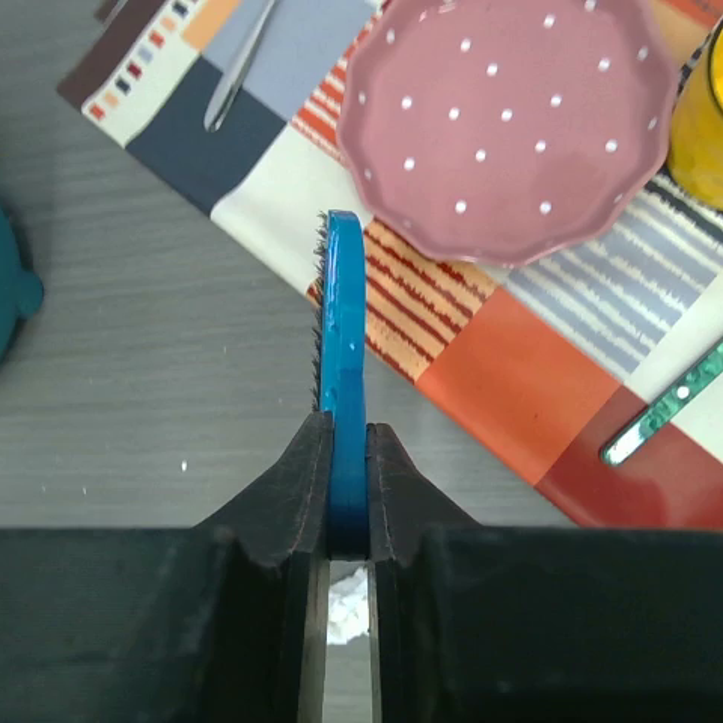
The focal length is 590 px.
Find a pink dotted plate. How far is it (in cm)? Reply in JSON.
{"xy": [503, 124], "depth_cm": 36.0}
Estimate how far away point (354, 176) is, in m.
0.363
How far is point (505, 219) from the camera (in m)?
0.355
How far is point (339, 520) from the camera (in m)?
0.116
